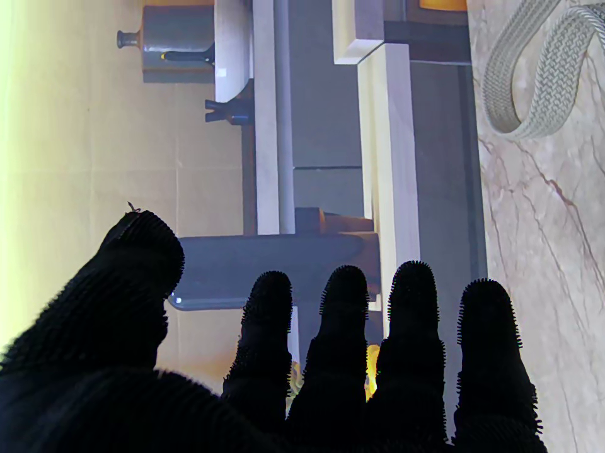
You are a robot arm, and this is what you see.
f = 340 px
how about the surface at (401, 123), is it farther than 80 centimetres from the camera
no
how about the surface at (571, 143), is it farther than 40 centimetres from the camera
no
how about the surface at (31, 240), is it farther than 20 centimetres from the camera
yes
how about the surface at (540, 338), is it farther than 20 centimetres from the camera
yes
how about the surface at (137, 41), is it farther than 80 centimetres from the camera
no
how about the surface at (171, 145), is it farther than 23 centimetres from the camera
yes
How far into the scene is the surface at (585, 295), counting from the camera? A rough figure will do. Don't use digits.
twenty-five centimetres
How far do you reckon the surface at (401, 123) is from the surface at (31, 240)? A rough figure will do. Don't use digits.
forty-six centimetres
